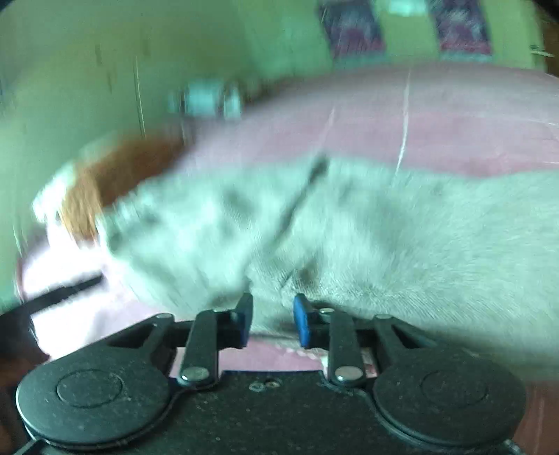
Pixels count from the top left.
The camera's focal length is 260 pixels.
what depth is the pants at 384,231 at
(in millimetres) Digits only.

222

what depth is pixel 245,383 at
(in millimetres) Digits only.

55

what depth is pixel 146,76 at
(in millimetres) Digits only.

998

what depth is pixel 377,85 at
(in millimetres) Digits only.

657

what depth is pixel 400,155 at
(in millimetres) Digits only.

330

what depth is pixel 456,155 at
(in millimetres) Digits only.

284

